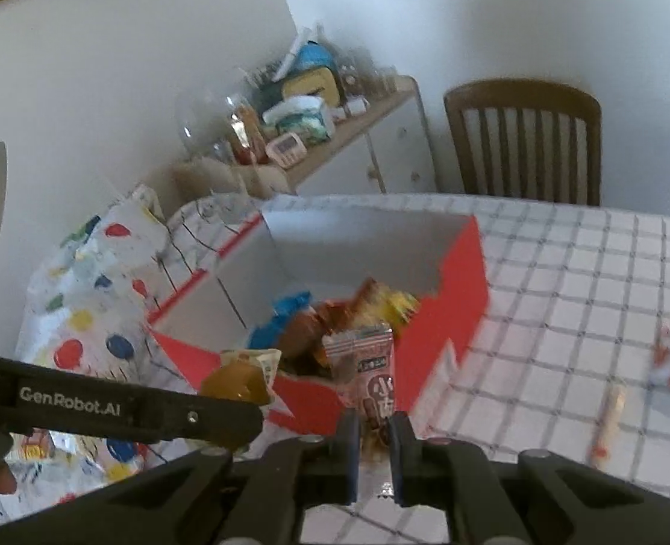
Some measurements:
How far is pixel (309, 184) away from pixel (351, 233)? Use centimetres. 39.9
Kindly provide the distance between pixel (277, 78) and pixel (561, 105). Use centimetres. 71.2
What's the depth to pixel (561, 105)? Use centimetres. 90.7
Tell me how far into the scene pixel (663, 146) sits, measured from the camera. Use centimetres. 87.3
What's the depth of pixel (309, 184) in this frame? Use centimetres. 85.6
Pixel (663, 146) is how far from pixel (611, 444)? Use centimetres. 97.7
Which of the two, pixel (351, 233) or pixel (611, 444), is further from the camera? pixel (351, 233)
